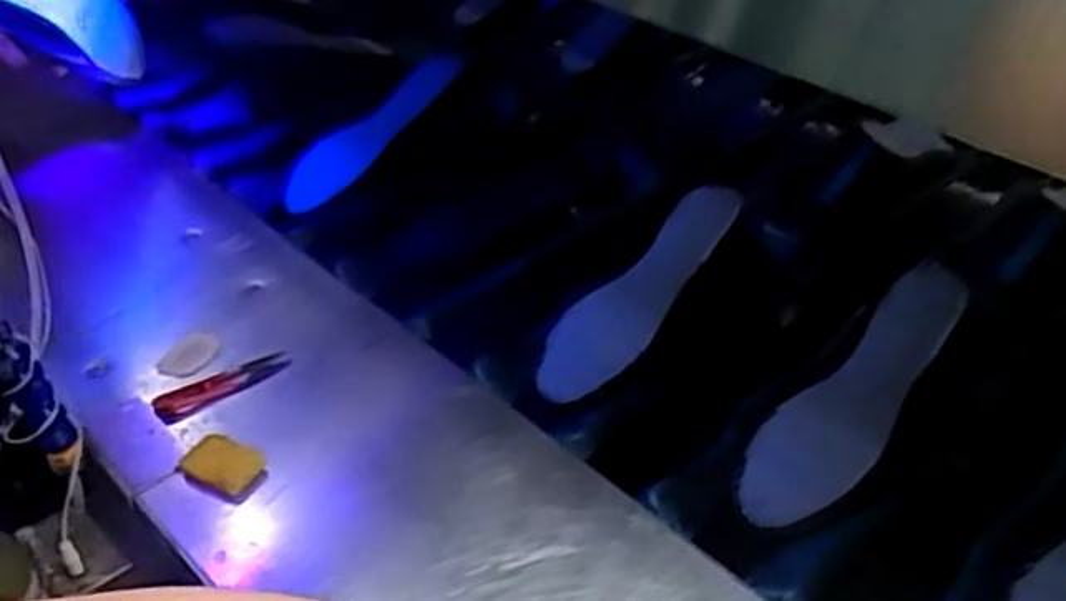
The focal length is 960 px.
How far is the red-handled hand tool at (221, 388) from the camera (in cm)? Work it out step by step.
Edges: (155, 414), (291, 359)
Real size across the view ≈ 11.1 cm
Size in the image = √((291 - 155)² + (414 - 359)²) = 147 px
Depth = focal length · real size / size in the image = 960 · 11.1 / 147 = 72.5 cm
